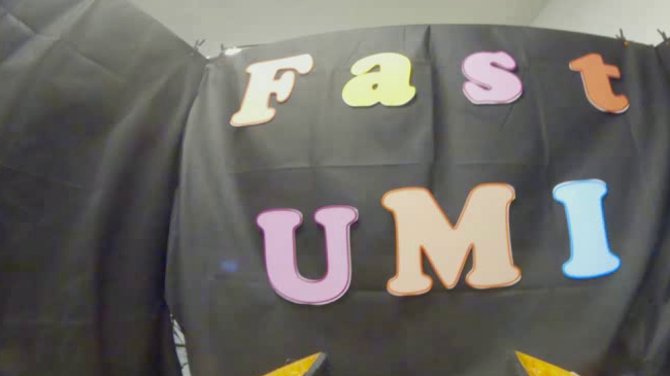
Prompt: I need the actual distance from the surface at (401, 37) to the surface at (270, 180), not the on-screen one.
[1] 3765 millimetres
[2] 753 millimetres
[3] 1287 millimetres
[4] 2201 millimetres
Response: [2]

Prompt: I need the actual distance from the surface at (159, 273) to the surface at (365, 218), not the on-screen one.
[1] 1310 millimetres
[2] 2407 millimetres
[3] 4422 millimetres
[4] 713 millimetres
Response: [4]

Prompt: I need the actual distance from the surface at (139, 216) to the surface at (667, 33), not the on-screen one.
[1] 524 millimetres
[2] 1916 millimetres
[3] 1002 millimetres
Response: [2]

Prompt: Estimate the camera's range to the surface at (667, 33).
[1] 2970 millimetres
[2] 1364 millimetres
[3] 6464 millimetres
[4] 627 millimetres
Response: [4]

Prompt: Tell me the distance between the camera and the surface at (159, 273).
[1] 984 millimetres
[2] 2089 millimetres
[3] 4434 millimetres
Response: [1]

